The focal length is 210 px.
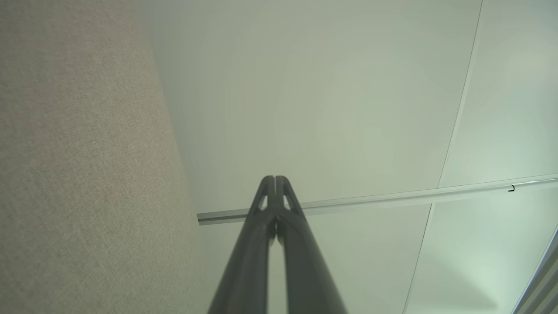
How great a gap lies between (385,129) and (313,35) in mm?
302

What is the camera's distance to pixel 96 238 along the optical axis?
0.602ft

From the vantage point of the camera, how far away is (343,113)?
0.547 meters

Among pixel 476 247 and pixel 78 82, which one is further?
pixel 476 247

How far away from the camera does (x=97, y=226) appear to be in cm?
18.5

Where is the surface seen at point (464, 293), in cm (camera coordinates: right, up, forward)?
(78.9, -59.8, 86.9)

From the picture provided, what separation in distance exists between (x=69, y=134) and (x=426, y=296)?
4.083 ft

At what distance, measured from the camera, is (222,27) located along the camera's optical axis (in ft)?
1.520

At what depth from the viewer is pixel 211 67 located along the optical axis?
49.4 centimetres

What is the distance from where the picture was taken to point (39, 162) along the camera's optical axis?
0.141 metres

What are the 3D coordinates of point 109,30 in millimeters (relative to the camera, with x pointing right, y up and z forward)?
(-181, 132, 223)

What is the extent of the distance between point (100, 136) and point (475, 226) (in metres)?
1.080

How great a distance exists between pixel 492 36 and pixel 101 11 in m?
0.763

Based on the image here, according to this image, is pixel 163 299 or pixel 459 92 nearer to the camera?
pixel 163 299

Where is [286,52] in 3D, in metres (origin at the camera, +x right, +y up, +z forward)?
(0.019, 0.223, 0.481)

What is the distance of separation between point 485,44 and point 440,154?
296 mm

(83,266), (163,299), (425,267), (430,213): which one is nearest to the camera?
(83,266)

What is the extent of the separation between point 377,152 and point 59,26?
0.638 metres

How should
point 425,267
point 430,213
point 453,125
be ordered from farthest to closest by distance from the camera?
point 425,267, point 430,213, point 453,125

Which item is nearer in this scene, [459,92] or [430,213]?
[459,92]

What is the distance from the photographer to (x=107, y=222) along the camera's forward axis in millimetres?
197

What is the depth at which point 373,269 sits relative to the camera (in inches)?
32.30

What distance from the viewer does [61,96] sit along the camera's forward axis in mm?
162
